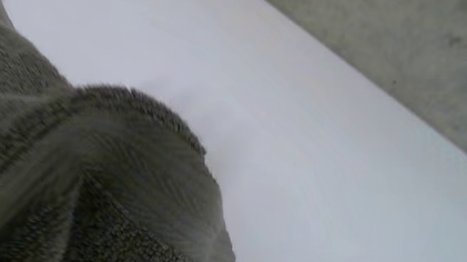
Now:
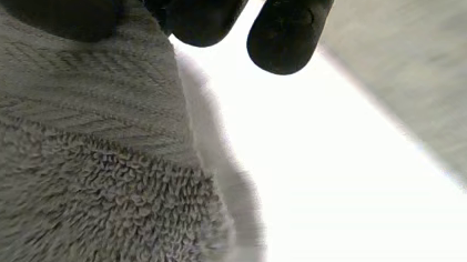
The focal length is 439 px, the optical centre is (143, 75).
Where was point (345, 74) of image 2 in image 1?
[355, 66]
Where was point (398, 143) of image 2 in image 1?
[420, 137]
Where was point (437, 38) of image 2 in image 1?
[453, 19]
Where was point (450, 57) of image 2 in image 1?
out of view
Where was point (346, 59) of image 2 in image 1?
[354, 49]
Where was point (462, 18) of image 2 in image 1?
out of view
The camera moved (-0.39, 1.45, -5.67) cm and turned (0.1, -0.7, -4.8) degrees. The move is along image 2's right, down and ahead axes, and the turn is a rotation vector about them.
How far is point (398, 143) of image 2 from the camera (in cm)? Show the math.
Same point in image 1: (420, 137)
Lens distortion: small
Without the rotation = (420, 137) rotated by (-0.1, 0.7, 4.8) degrees = (421, 162)
Parallax in x = 421 - 398 = 23 px
Pixels from centre = 421 - 143 = 278 px
Depth = (focal length * move right - pixels from centre * move ahead) / parallax = (439 * (-0.39) - 278 * (-5.67)) / 23 = (-171.21 - (-1576.26)) / 23 = 1405.05 / 23 = 61.1 cm
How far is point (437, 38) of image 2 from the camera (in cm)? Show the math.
Same point in image 1: (453, 19)
Lens distortion: small
Without the rotation = (453, 19) rotated by (-0.1, 0.7, 4.8) degrees = (465, 46)
Parallax in x = 465 - 437 = 28 px
Pixels from centre = 465 - 143 = 322 px
Depth = (focal length * move right - pixels from centre * move ahead) / parallax = (439 * (-0.39) - 322 * (-5.67)) / 28 = (-171.21 - (-1825.74)) / 28 = 1654.53 / 28 = 59.1 cm
